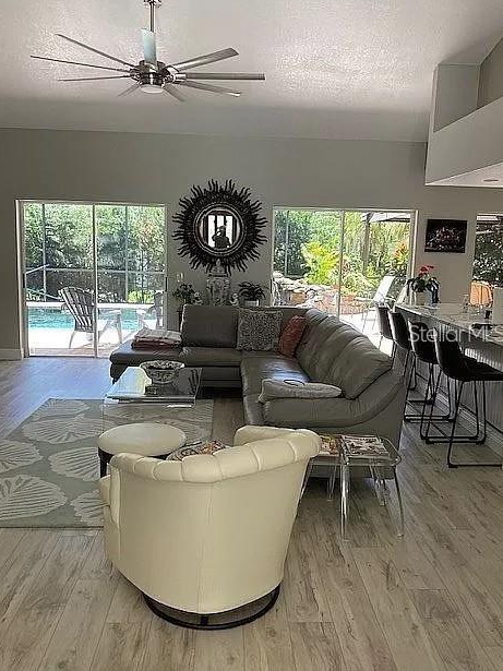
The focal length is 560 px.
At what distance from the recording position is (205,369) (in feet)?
18.0

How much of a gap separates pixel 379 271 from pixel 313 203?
129 cm

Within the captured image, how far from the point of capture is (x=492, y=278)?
25.3 feet

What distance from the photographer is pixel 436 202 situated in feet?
23.8

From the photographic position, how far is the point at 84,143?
7001 millimetres

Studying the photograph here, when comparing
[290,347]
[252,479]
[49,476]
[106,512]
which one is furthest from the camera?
[290,347]

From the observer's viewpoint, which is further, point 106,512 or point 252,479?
point 106,512

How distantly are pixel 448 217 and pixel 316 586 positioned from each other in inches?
231

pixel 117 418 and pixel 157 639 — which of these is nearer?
pixel 157 639

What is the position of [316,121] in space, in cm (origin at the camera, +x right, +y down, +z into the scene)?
(79, -259, 672)

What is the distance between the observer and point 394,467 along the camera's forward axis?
3027mm

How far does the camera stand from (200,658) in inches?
82.2

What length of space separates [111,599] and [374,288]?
594 cm

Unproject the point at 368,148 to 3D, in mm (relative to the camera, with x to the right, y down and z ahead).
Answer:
(1497, -2394, 7117)

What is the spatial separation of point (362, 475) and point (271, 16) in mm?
3798

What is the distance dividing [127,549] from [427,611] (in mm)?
1317

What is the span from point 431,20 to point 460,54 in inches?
28.6

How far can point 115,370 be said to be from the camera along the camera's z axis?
554cm

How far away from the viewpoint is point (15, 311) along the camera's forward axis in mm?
7335

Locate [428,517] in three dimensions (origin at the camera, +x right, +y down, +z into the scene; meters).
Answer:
(1.03, 1.06, 3.25)

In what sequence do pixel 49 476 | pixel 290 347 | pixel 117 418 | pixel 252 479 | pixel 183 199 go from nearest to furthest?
pixel 252 479, pixel 49 476, pixel 117 418, pixel 290 347, pixel 183 199

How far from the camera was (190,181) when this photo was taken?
23.5 ft

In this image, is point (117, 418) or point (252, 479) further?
point (117, 418)
